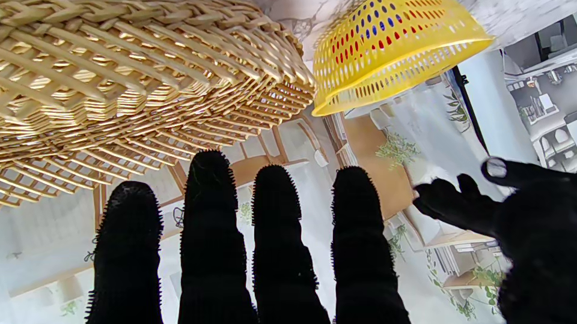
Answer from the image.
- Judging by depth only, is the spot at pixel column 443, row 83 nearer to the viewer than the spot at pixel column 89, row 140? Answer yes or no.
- No.
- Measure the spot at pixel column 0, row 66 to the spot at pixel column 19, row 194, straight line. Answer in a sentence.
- A string stretched from the spot at pixel column 0, row 66 to the spot at pixel column 19, row 194 would measure 20.7cm.
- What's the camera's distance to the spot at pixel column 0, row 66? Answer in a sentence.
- Seen from the camera, the spot at pixel column 0, row 66 lies at a depth of 12.3cm.
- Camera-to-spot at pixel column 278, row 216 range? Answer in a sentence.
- From the viewpoint of this photo, the spot at pixel column 278, row 216 is 11.8cm away.
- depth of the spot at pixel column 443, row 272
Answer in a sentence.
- The spot at pixel column 443, row 272 appears at a camera distance of 105.6cm.
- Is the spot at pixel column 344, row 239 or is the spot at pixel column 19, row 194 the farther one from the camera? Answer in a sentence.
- Of the spot at pixel column 344, row 239 and the spot at pixel column 19, row 194, the more distant from the viewpoint is the spot at pixel column 19, row 194.
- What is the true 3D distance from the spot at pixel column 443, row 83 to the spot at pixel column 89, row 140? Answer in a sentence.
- The actual distance between the spot at pixel column 443, row 83 and the spot at pixel column 89, row 140 is close to 133.6cm.
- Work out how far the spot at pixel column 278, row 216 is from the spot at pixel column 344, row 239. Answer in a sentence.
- distance from the spot at pixel column 278, row 216 to the spot at pixel column 344, row 239 is roughly 2.5cm
